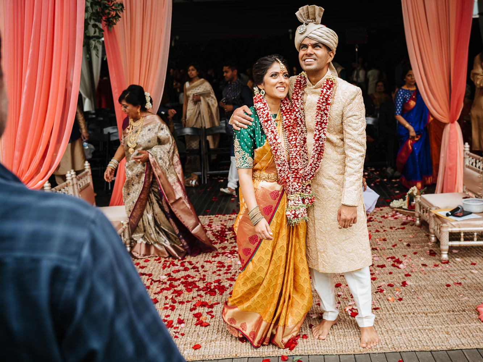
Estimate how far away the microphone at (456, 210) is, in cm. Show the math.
Edge pixels: (446, 213), (462, 214)
Actual size parallel to the image plane ≈ 13.0 cm
Apparent size = √((462 - 446)² + (214 - 213)²) = 16 px
Focal length ≈ 500 px
Depth = focal length × actual size / apparent size = 500 × 13.0 / 16 = 406.2 cm
